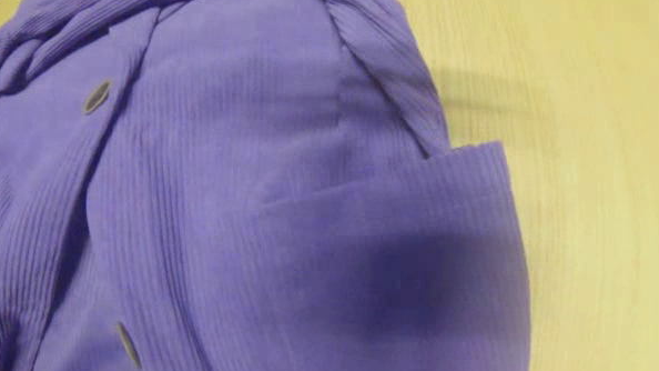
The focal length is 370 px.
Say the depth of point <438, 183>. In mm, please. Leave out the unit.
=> 121
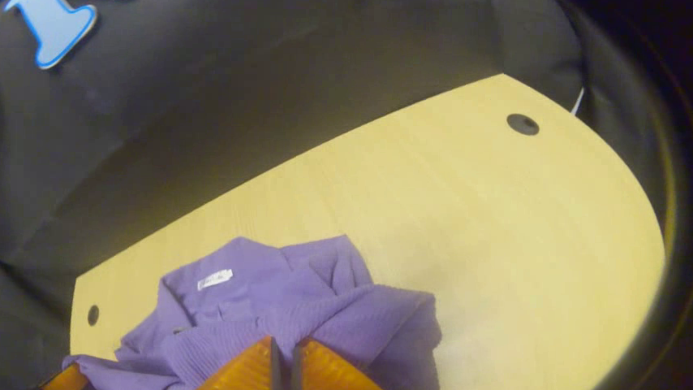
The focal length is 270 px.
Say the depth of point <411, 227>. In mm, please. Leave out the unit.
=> 286
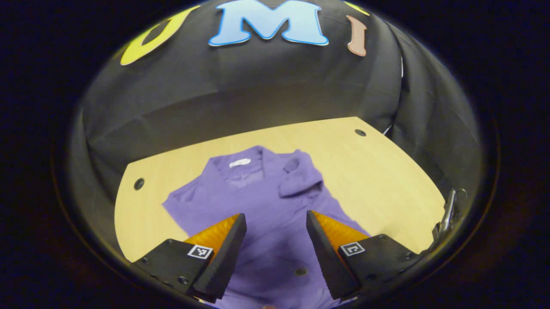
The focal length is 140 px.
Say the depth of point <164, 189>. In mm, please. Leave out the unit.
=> 297
